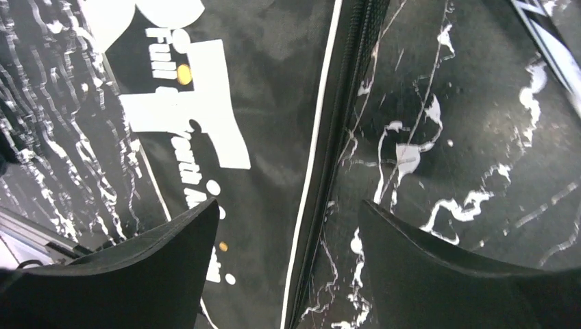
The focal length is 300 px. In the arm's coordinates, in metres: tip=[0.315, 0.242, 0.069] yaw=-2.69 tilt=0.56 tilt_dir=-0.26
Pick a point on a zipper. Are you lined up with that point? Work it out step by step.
Zipper: pixel (357, 51)
Where the gripper would land: (314, 174)
Offset right in the image ≈ 0.017 m
Offset up in the image ≈ 0.070 m
Image right, in the arm's axes = (cos(yaw), sin(yaw)) = (cos(-2.69), sin(-2.69)) = (-0.900, -0.436)
Image up, in the arm's axes = (-sin(yaw), cos(yaw)) = (0.436, -0.900)
Move = offset right × image right + offset up × image up = 0.017 × (-0.900, -0.436) + 0.070 × (0.436, -0.900) = (0.015, -0.070) m
Target = tip + move = (0.315, 0.242) + (0.015, -0.070) = (0.330, 0.172) m
Length of the move = √(0.015² + (-0.070)²) = 0.072 m
Lined up (within 0.02 m)? 0.072 ≥ 0.02, so no
